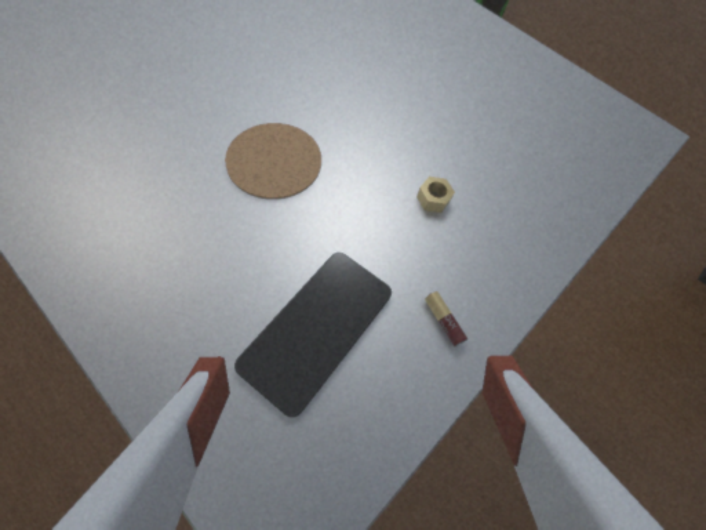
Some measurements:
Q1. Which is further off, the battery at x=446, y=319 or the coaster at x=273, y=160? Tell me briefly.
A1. the coaster

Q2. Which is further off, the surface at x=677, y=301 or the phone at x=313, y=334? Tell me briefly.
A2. the surface at x=677, y=301

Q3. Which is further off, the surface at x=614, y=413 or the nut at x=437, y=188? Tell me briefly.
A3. the surface at x=614, y=413

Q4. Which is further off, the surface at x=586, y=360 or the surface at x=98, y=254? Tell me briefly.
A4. the surface at x=586, y=360

